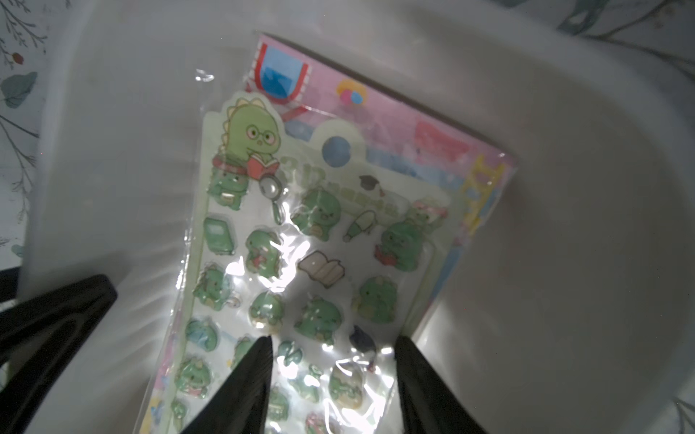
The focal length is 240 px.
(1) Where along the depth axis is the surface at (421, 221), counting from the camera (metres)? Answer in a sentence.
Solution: The distance from the camera to the surface at (421, 221) is 0.090 m.
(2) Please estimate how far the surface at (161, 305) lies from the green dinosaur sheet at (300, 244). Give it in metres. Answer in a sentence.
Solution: The 3D distance between the surface at (161, 305) and the green dinosaur sheet at (300, 244) comes to 0.098 m.
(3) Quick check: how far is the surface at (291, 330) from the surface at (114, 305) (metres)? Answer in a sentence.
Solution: The real-world distance between the surface at (291, 330) and the surface at (114, 305) is approximately 0.085 m.
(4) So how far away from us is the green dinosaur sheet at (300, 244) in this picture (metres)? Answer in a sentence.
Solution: The distance between the lens and the green dinosaur sheet at (300, 244) is 0.095 m.
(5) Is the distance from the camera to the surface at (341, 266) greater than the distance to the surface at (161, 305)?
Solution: no
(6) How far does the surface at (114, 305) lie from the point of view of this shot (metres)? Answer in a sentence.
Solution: The surface at (114, 305) appears at a camera distance of 0.113 m.
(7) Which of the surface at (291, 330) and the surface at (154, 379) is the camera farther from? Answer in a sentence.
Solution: From the camera's viewpoint, the farther of the surface at (291, 330) and the surface at (154, 379) is the surface at (154, 379).
